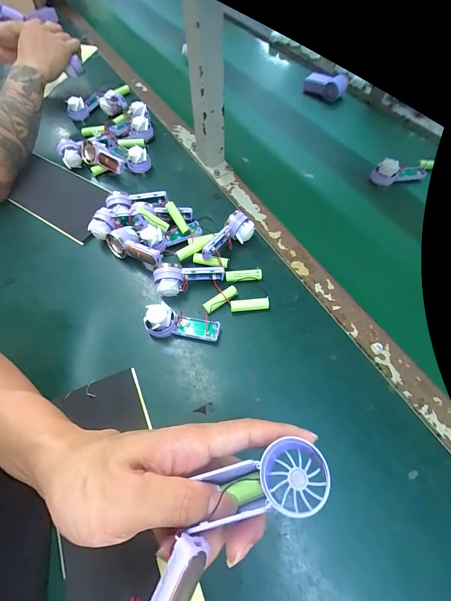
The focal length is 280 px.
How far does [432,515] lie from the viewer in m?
0.26

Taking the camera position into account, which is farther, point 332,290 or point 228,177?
point 228,177

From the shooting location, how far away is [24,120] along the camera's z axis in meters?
0.50

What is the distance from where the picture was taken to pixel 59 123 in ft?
2.16

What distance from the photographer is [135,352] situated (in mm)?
346

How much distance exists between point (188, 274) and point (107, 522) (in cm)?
27.5

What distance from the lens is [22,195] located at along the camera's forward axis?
488 mm

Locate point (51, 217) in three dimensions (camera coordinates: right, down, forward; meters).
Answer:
(-0.291, -0.140, 0.465)

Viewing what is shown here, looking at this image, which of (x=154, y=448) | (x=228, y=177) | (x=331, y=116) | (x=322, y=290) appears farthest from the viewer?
(x=331, y=116)

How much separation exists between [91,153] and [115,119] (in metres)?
0.14

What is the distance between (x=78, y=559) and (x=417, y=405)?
370 mm

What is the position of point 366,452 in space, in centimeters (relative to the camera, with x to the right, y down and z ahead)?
(14.5, 15.6, 28.5)

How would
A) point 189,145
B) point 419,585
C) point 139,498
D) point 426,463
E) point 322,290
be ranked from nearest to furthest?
1. point 139,498
2. point 419,585
3. point 426,463
4. point 322,290
5. point 189,145

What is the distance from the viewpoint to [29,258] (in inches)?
17.46

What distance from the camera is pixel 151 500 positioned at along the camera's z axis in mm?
148

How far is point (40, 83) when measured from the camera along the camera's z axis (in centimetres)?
54.3

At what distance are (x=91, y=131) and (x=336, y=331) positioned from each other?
0.61m

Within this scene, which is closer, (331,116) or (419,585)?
(419,585)

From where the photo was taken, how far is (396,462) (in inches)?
10.99

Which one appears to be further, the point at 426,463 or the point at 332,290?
the point at 332,290

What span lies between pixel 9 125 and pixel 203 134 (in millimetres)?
334

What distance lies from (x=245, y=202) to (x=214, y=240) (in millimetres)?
137

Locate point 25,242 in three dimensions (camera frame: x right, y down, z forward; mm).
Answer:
(-331, -95, 458)
